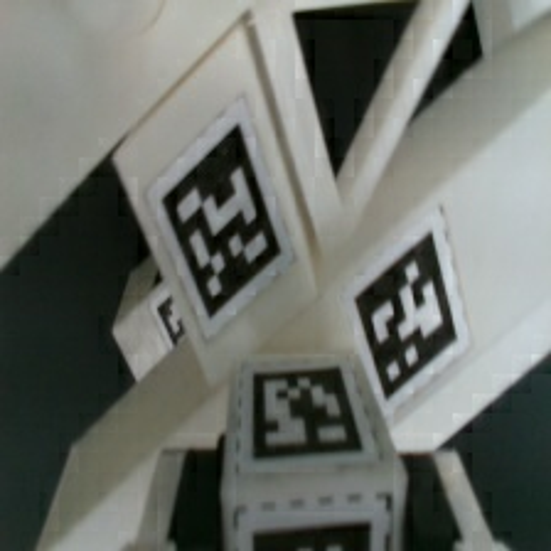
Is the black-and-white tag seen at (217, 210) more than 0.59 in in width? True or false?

True.

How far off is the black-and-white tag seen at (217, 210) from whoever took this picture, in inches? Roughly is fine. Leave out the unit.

4

